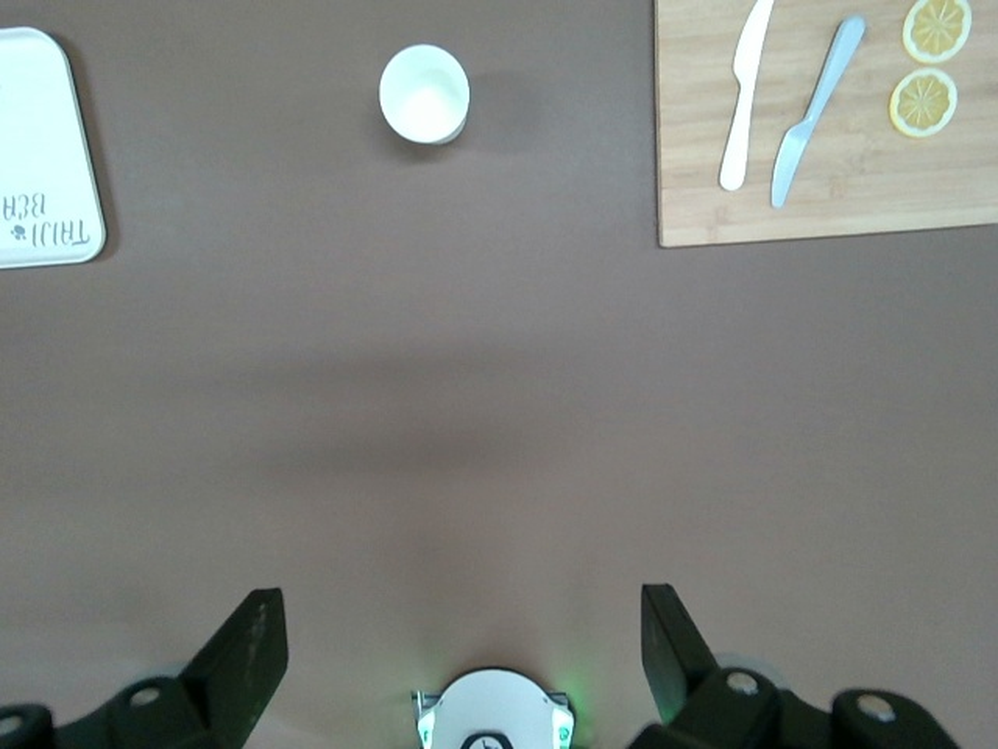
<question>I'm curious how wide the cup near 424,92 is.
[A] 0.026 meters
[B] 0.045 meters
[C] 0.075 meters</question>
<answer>[C]</answer>
